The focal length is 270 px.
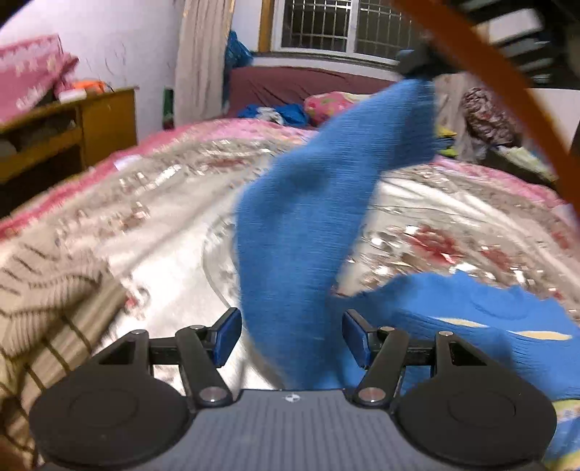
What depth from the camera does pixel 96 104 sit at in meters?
0.813

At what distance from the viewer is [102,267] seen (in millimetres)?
215

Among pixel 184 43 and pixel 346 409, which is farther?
pixel 184 43

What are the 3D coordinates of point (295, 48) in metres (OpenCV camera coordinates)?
(0.038, -1.709, 1.807)

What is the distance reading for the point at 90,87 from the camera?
826 millimetres

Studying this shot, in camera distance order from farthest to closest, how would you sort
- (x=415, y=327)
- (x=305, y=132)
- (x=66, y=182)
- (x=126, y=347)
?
(x=305, y=132)
(x=66, y=182)
(x=415, y=327)
(x=126, y=347)

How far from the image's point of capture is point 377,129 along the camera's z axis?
0.397ft

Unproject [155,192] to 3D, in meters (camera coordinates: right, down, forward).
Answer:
(-0.243, -0.105, 0.434)

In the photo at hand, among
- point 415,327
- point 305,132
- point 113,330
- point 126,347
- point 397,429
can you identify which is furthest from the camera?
point 305,132

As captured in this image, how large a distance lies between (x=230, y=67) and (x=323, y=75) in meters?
0.764

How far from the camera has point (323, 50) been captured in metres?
1.767

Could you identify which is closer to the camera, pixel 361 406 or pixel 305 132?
pixel 361 406

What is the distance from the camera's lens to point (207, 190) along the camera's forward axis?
44.4 cm

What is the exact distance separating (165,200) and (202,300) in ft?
0.830

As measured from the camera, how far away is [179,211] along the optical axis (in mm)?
378

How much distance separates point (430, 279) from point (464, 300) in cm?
4.7

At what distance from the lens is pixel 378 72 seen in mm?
1660

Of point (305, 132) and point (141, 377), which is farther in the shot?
point (305, 132)

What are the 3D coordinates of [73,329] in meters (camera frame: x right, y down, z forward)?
(-0.173, 0.062, 0.157)

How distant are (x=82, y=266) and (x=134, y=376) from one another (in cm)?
18.7

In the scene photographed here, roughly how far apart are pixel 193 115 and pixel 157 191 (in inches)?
69.88

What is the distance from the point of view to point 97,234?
0.316m

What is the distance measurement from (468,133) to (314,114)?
1154mm
